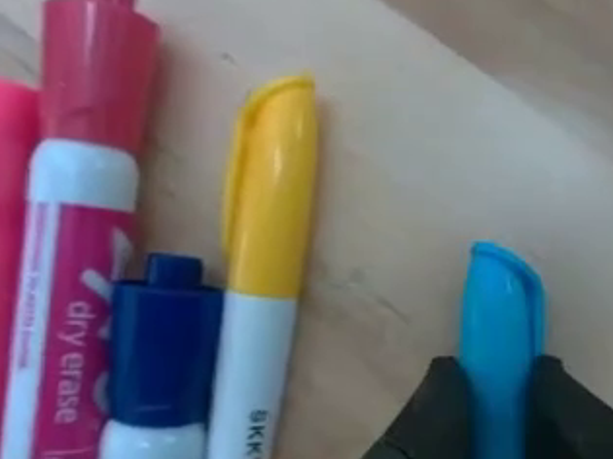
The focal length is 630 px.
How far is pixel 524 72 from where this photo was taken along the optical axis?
0.110 m

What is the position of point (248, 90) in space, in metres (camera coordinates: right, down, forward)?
(-0.010, -0.026, 0.124)

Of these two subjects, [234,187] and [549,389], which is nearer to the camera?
[549,389]

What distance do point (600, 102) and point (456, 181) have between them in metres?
0.029

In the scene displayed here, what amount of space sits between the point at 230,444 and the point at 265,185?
0.044m

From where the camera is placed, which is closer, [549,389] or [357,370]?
[549,389]

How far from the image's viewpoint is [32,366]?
0.114 meters

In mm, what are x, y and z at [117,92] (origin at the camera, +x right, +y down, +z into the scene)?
(-31, -23, 116)

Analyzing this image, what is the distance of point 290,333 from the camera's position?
4.50 inches

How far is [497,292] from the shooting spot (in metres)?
0.100

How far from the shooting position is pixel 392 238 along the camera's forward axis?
11.5 cm

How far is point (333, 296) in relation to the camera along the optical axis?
0.118 meters

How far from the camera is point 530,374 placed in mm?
97

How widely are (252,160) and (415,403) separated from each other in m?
0.051

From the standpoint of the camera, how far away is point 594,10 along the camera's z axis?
4.23 inches

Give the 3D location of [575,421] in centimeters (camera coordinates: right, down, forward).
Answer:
(3.3, 2.4, 7.3)

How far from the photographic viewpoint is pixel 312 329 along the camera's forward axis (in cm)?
11.9

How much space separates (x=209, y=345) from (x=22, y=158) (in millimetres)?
46

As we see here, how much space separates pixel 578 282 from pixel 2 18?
0.398 feet
